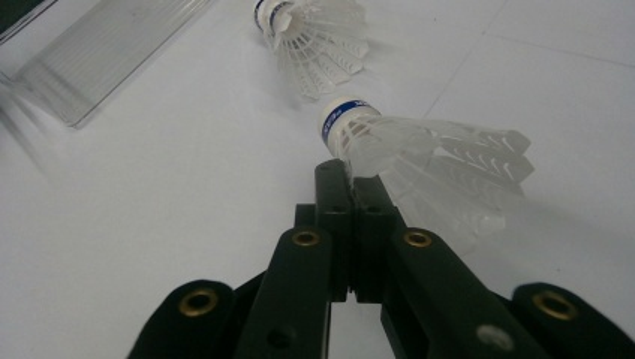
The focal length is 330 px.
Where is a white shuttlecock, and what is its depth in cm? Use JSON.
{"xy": [312, 29], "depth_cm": 25.0}
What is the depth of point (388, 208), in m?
0.080
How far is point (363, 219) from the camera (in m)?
0.078
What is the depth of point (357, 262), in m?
0.082
